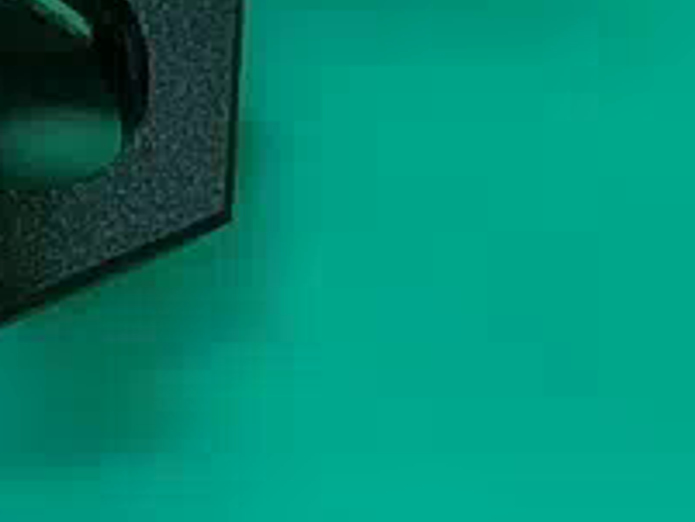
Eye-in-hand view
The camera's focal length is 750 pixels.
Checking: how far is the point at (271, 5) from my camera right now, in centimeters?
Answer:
Around 41.5 centimeters
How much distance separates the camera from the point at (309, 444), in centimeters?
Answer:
Around 39.0 centimeters
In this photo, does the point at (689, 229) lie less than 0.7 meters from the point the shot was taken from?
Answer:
Yes
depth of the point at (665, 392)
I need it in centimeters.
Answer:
Around 40.1 centimeters
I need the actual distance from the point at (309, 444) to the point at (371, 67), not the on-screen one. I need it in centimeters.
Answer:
Around 20.4 centimeters
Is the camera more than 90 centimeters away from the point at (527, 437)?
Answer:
No
